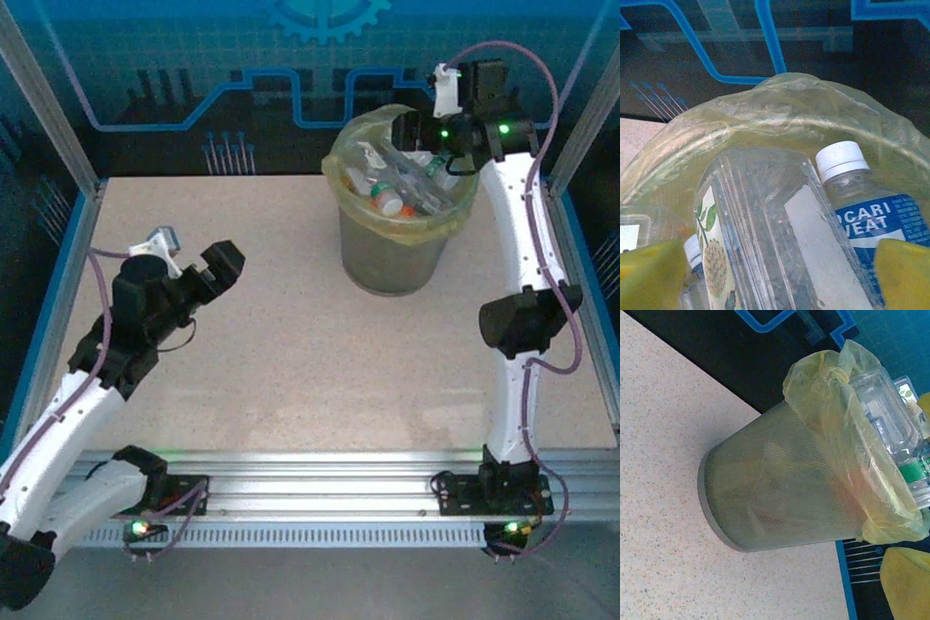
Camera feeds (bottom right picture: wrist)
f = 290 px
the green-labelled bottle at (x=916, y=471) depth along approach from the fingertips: 8.9 inches
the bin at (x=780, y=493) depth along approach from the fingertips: 9.8 inches
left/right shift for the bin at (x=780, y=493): right by 2.1 inches
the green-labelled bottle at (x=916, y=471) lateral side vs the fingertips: right
